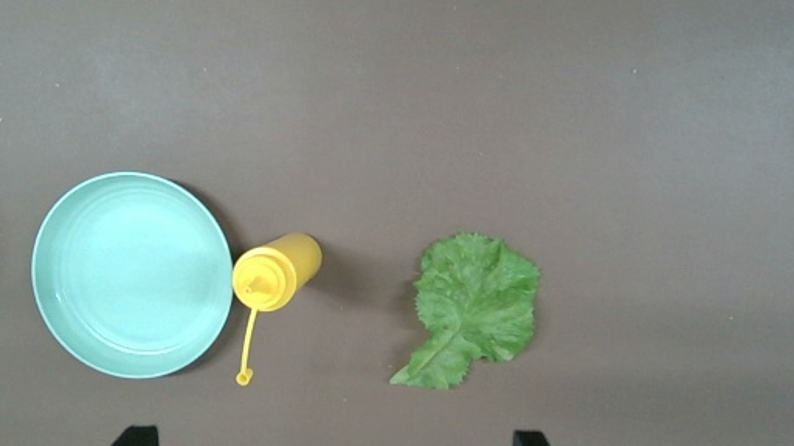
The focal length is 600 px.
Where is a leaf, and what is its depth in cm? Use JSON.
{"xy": [478, 285], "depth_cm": 55.5}
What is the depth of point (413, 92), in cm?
55.5
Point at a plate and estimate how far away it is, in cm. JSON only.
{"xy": [131, 254], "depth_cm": 58.3}
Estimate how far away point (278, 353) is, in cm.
58.7
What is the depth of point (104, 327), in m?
0.589
